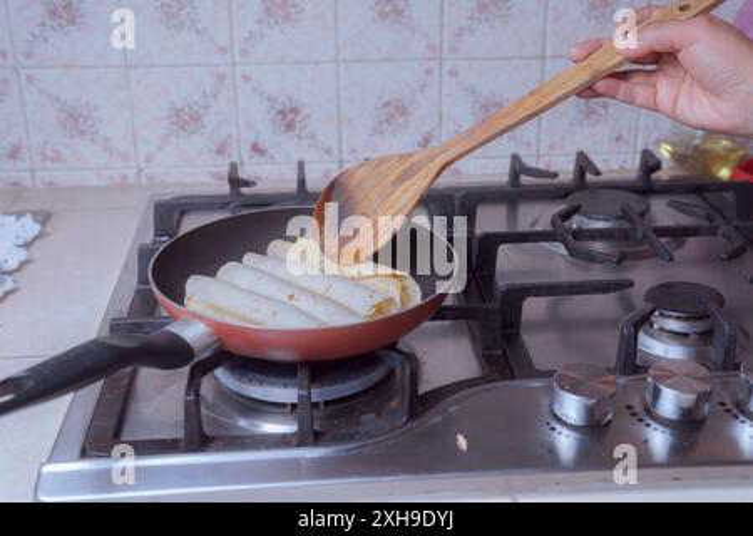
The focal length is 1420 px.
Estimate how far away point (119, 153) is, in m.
1.484
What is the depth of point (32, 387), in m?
0.891
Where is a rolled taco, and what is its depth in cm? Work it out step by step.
Location: (327, 285)
Opposite edges: (246, 255), (397, 310)
Size in the image = sqrt((397 - 246)**2 + (310 - 255)**2) = 161 px
Real size ~ 12.5 cm
Distance = focal length * real size / size in the image = 1420 * 12.5 / 161 = 110.2 cm
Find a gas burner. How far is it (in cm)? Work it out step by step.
Location: (332, 397)
Opposite edges: (201, 397), (404, 397)
Size in the image = 404 - 201 = 203 px
Real size ~ 14.9 cm
Distance = focal length * real size / size in the image = 1420 * 14.9 / 203 = 104.2 cm
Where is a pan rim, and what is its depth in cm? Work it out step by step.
Location: (307, 329)
Opposite edges: (149, 275), (444, 298)
Size in the image = sqrt((444 - 149)**2 + (298 - 275)**2) = 296 px
Real size ~ 22.1 cm
Distance = focal length * real size / size in the image = 1420 * 22.1 / 296 = 106.0 cm
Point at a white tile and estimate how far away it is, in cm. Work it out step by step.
Location: (79, 118)
Opposite edges: (22, 84), (133, 149)
Size in the image = sqrt((133 - 22)**2 + (149 - 84)**2) = 129 px
Real size ~ 13.2 cm
Distance = focal length * real size / size in the image = 1420 * 13.2 / 129 = 145.3 cm
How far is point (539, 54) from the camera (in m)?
1.474
